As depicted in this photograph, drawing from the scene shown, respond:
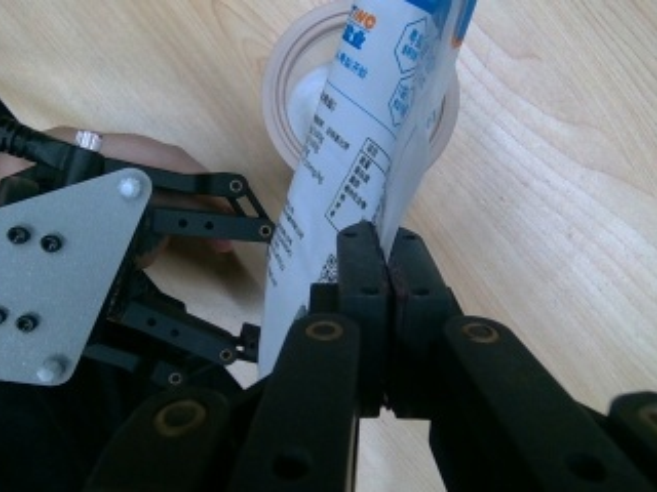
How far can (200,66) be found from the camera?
27.2 cm

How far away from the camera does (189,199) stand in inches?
7.58

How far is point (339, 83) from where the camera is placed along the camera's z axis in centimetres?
12.8

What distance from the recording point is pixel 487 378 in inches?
2.42

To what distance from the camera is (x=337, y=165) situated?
5.39 inches

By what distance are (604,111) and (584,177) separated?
41mm

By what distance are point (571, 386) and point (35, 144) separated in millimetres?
297

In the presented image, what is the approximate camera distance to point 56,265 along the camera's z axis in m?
0.12

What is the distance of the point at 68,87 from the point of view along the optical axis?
276 millimetres

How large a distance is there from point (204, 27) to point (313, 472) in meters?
0.28

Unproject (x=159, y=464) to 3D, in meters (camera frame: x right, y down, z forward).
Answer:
(-0.019, 0.024, 0.049)

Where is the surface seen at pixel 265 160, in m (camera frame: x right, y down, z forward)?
(-0.038, -0.052, 0.272)

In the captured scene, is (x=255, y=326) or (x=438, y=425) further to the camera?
(x=255, y=326)

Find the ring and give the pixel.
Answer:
[288,70]

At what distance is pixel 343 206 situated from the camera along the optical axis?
0.14 meters

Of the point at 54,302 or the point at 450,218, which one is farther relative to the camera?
the point at 450,218

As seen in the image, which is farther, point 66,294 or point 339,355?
point 66,294
